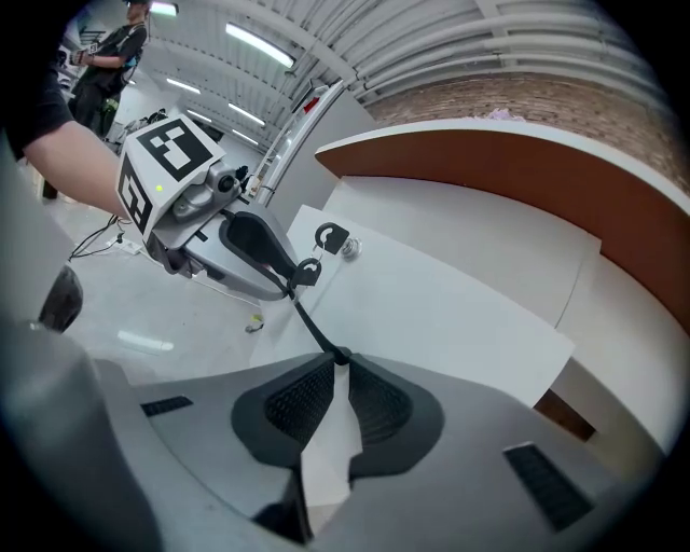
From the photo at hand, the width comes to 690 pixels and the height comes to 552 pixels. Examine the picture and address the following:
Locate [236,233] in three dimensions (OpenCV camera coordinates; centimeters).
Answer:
(-11.9, -4.5, 16.1)

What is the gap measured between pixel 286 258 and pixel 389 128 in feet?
0.55

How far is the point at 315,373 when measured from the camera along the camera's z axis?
0.278 ft

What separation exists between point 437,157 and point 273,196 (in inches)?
38.13

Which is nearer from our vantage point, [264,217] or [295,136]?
[264,217]

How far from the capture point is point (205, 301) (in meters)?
0.73

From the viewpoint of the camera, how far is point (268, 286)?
14.3 cm

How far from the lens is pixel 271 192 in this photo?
848mm

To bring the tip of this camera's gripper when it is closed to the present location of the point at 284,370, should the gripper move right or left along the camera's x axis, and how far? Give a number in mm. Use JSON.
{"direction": "left", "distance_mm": 25}

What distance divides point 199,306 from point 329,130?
1252 mm

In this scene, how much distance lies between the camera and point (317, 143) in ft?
2.73

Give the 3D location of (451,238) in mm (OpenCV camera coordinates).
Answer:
(92, -30, 124)

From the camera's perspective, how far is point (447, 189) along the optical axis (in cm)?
13.2

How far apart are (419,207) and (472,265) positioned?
7.9 cm

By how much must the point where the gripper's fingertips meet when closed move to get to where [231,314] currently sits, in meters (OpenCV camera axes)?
(-0.612, 0.168, 0.679)

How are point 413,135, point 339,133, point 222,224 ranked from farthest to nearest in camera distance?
1. point 339,133
2. point 222,224
3. point 413,135

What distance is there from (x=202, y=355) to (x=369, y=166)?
81.0cm

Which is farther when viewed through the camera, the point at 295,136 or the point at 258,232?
the point at 295,136

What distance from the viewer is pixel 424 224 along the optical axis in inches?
5.72

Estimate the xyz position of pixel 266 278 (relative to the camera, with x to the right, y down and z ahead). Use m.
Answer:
(-0.072, 0.004, 0.145)

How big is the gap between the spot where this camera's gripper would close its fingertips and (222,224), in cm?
15.1

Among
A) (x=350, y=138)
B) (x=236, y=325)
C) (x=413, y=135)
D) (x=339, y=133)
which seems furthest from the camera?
(x=339, y=133)

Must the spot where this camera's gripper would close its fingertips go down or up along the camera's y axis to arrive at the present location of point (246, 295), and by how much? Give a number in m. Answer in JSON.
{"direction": "down", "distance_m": 0.094}

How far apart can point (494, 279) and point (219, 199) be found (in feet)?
0.81

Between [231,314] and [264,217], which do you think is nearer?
[264,217]

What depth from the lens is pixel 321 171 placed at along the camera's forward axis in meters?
0.94

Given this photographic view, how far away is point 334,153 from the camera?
0.20 meters
